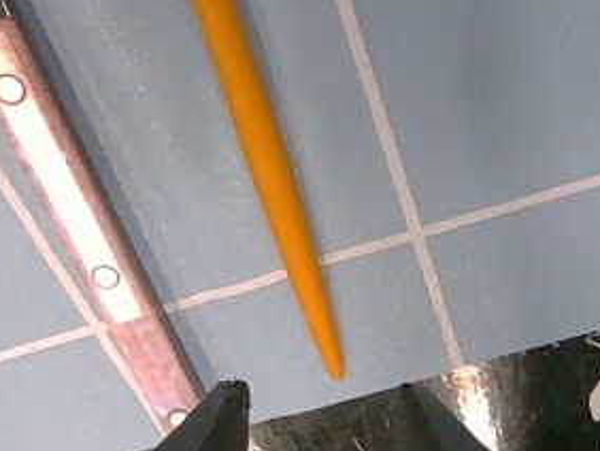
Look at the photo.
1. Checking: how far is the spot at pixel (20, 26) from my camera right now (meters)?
0.163 m
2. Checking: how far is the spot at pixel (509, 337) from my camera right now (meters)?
0.215 m
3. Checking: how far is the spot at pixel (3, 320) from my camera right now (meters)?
0.207 m
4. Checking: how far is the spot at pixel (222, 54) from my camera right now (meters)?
0.165 m
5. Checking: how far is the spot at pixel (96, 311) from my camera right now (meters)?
0.207 m
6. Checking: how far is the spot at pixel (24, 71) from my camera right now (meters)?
0.165 m
